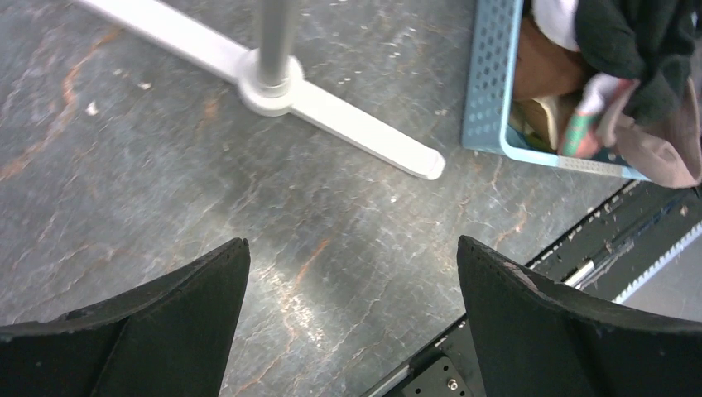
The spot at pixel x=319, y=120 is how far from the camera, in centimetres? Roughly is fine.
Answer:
34cm
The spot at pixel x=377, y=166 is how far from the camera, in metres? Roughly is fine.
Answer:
0.37m
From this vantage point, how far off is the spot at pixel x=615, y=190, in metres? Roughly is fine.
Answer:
0.45m
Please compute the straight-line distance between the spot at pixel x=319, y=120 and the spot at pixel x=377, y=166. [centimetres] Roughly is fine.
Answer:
8cm
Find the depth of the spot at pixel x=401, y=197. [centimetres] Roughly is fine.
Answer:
38cm
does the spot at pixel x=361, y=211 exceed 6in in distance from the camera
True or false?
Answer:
true
